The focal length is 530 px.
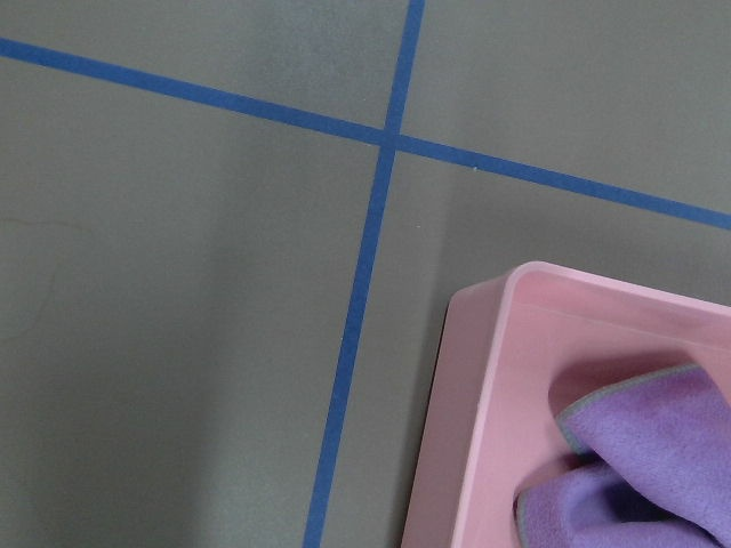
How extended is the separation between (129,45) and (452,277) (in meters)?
0.233

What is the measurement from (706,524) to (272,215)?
0.940 ft

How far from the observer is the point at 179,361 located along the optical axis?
300mm

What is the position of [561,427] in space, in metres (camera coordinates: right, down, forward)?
(0.120, 0.096, 0.326)

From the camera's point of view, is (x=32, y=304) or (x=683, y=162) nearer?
(x=32, y=304)

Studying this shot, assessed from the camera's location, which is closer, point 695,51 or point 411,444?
point 411,444

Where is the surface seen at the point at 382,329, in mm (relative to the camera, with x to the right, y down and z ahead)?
(9, 35, 319)

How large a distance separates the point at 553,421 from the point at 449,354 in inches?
3.71

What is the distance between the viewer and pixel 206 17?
1.014 feet

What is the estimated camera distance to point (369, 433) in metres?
0.315

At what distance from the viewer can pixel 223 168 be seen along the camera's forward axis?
1.009 feet

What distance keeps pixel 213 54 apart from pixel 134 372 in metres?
0.189

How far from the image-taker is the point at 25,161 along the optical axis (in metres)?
0.291

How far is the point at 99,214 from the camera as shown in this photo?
0.296 meters

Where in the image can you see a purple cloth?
[641,458]

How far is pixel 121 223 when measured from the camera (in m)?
0.298

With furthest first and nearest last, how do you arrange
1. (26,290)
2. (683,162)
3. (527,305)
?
(683,162) > (527,305) > (26,290)

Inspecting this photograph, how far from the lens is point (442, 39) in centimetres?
33.1
